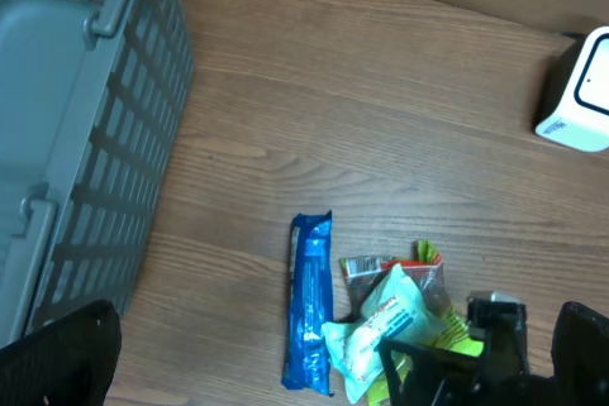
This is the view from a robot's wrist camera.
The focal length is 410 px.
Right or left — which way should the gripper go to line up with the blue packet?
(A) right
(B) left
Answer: (B)
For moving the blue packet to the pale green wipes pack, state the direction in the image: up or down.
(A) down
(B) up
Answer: (A)
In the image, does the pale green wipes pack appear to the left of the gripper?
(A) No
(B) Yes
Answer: (A)
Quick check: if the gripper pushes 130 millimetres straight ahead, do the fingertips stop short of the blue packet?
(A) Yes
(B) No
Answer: (A)
